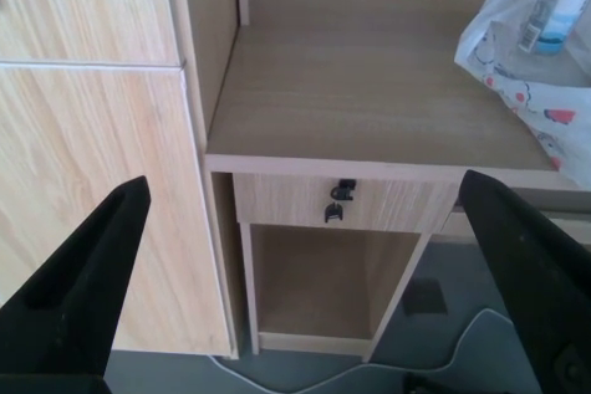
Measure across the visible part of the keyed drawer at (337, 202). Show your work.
Physical size ≈ 29.2 cm
Edges: (235, 198), (449, 208)
Size in pixels = √((449 - 235)² + (208 - 198)²) = 214 px
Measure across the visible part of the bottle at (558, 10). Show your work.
Physical size ≈ 5.2 cm
Edges: (539, 0), (576, 19)
Size in pixels = √((576 - 539)² + (19 - 0)²) = 42 px
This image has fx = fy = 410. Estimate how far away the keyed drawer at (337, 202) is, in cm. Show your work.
Depth = focal length · physical size / size in pixels = 410 · 29.2 / 214 = 55.9 cm
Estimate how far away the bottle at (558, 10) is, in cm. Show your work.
Depth = focal length · physical size / size in pixels = 410 · 5.2 / 42 = 50.8 cm
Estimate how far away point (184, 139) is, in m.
0.467
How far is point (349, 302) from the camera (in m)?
1.002
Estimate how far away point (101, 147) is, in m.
0.482
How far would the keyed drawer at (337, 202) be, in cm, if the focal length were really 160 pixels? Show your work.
Depth = focal length · physical size / size in pixels = 160 · 29.2 / 214 = 21.8 cm
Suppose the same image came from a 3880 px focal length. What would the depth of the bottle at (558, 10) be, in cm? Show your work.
Depth = focal length · physical size / size in pixels = 3880 · 5.2 / 42 = 480.4 cm
